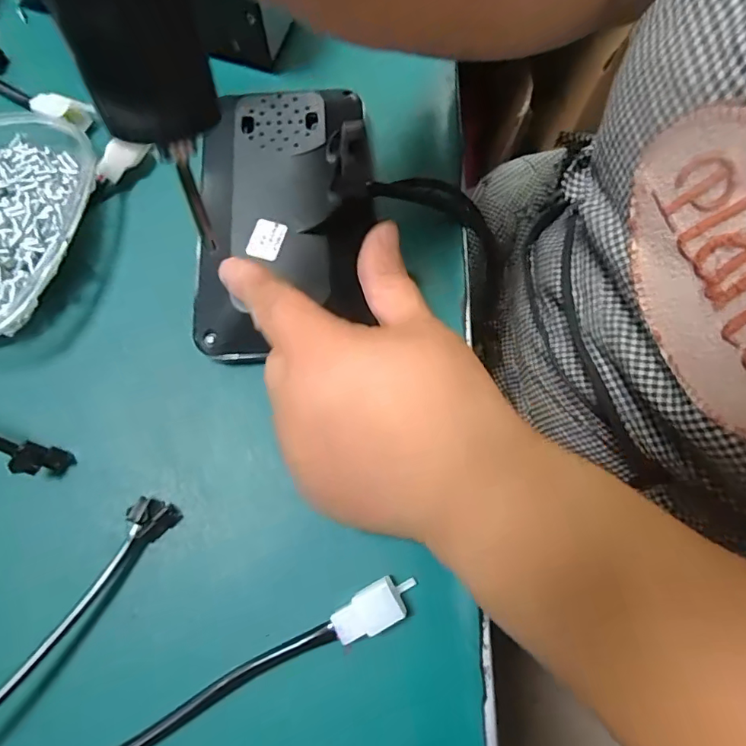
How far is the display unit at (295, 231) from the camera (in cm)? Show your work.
Opposite edges: (264, 92), (263, 361)
Real size: about 13.7 cm
Size in pixels = sqrt((264 - 263)^2 + (361 - 92)^2) = 269 px
Focal length: about 490 px
Depth = focal length * real size / size in pixels = 490 * 13.7 / 269 = 25.0 cm
